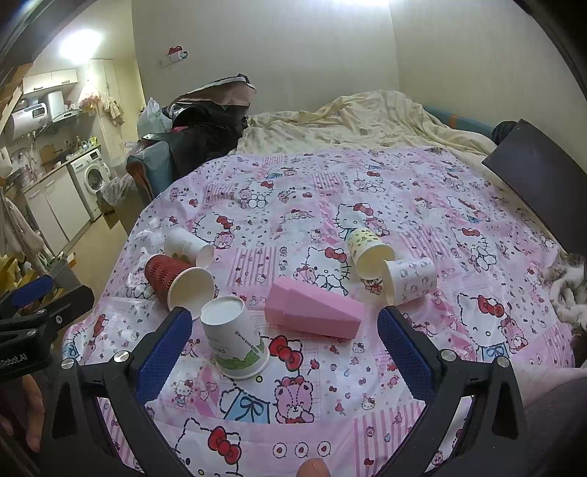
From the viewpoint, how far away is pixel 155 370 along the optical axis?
0.07m

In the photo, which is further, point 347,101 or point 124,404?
point 347,101

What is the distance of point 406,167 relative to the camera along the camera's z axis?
2.196ft

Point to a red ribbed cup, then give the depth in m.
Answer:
[176,284], 0.282 m

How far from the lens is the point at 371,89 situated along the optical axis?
1.32m

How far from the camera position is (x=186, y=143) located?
799mm

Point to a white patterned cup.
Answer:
(411, 280)

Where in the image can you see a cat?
[565, 290]

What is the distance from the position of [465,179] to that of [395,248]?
51.7 cm

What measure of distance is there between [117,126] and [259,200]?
316.7 centimetres

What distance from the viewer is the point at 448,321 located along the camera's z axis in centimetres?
24.1

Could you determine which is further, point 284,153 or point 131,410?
point 284,153

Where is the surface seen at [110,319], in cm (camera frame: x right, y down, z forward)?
(-30.8, 13.4, 29.8)

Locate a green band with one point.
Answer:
(245,361)

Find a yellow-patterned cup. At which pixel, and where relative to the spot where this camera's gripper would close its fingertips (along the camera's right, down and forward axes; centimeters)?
(368, 253), offset (12.6, -2.3, 19.5)

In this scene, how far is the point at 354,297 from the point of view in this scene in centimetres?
32.9

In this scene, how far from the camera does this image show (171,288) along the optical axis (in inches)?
10.73

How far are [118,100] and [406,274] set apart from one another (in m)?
3.68

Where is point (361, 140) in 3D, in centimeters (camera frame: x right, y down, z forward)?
(39.8, -53.6, 103.4)

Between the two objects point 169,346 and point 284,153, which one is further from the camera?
point 284,153

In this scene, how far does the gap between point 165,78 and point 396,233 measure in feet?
6.08

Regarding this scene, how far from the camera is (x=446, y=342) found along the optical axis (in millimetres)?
218
